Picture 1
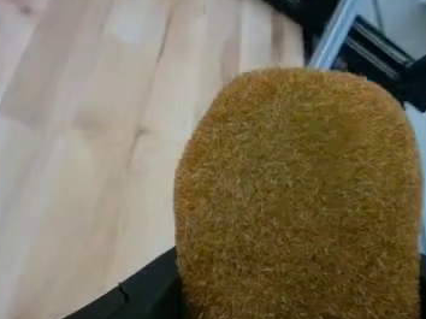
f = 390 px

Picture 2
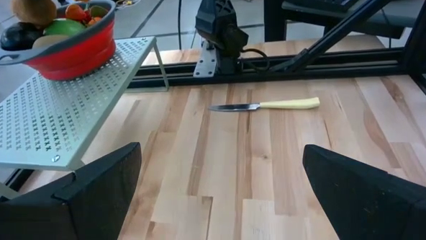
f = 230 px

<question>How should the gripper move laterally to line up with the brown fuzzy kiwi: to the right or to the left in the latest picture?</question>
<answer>left</answer>
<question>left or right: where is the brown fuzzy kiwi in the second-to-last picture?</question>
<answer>right</answer>
